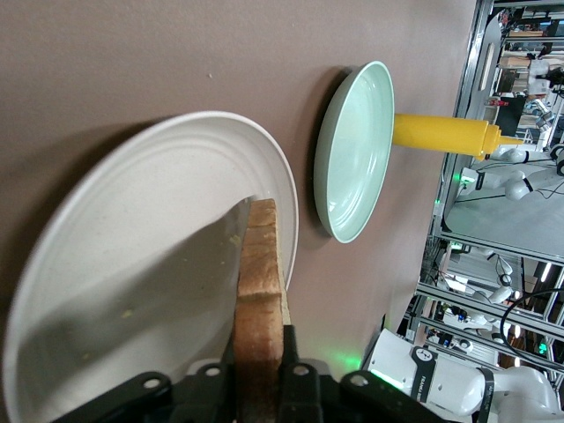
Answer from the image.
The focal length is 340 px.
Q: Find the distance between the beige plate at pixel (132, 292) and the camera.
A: 17.9 centimeters.
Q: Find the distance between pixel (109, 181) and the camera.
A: 15.2 centimeters.
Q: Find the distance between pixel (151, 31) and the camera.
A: 16.6 centimeters.
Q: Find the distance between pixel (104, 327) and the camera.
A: 16.6 centimeters.
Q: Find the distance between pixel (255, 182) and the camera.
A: 24.7 centimeters.
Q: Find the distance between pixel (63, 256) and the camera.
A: 14.1 centimeters.
